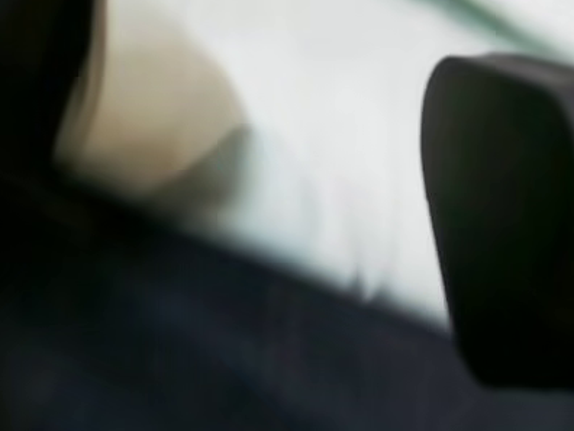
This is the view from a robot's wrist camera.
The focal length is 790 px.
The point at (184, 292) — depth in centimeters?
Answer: 13.7
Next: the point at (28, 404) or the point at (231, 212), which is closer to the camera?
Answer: point at (28, 404)
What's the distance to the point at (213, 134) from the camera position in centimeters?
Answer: 14.1
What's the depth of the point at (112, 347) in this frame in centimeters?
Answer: 12.9
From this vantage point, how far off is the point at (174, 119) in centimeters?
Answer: 13.7
